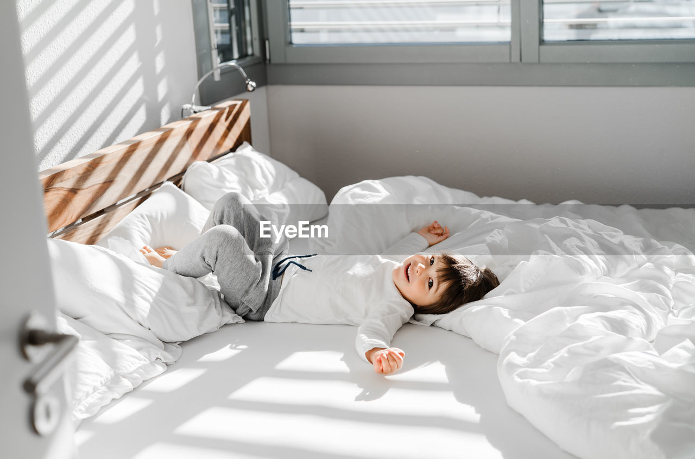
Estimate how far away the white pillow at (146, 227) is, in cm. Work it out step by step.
Opposite edges: (97, 244), (209, 212)
Real size ≈ 35.2 cm
Size in pixels = √((209 − 97)² + (244 − 212)²) = 116 px
Focal length ≈ 650 px
Distance = focal length × real size ÷ size in pixels = 650 × 35.2 ÷ 116 = 197.2 cm
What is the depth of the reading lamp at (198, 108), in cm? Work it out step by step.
Opposite edges: (181, 114), (256, 83)
Real size ≈ 30.6 cm
Size in pixels = √((256 − 181)² + (114 − 83)²) = 81 px
Distance = focal length × real size ÷ size in pixels = 650 × 30.6 ÷ 81 = 245.6 cm
